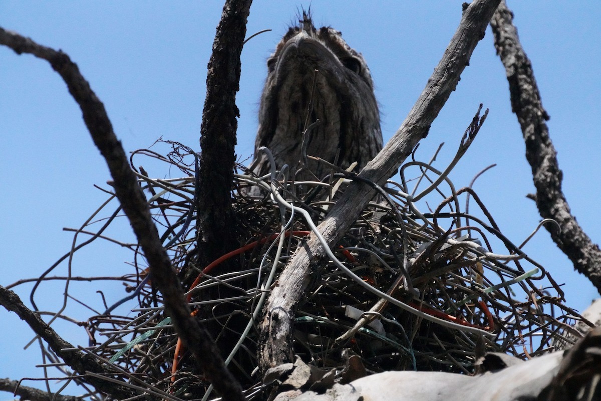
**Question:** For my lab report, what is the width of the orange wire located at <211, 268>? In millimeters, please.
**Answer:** Around 5 millimeters, I'd say.

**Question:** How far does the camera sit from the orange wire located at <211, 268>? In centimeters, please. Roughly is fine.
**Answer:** Around 91 centimeters.

